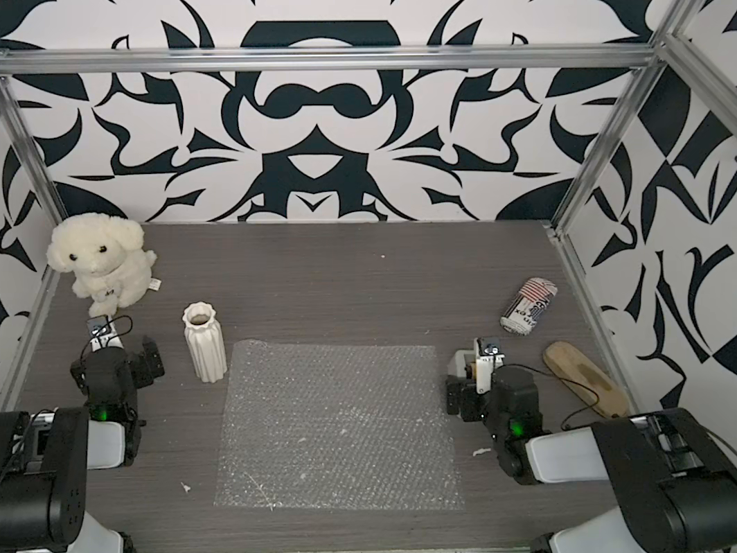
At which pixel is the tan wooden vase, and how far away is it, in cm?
(581, 375), 94.9 cm
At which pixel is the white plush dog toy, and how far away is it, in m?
(107, 259), 0.948 m
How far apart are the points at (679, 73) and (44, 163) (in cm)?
120.7
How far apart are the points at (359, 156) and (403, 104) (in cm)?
14.8
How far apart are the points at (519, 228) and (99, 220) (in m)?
0.938
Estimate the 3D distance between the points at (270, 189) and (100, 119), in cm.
38.3
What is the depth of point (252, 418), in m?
0.927
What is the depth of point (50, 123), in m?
1.058
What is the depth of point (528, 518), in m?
0.821
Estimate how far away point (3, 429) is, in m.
0.502
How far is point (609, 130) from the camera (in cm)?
105.6
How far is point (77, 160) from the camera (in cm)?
113.5
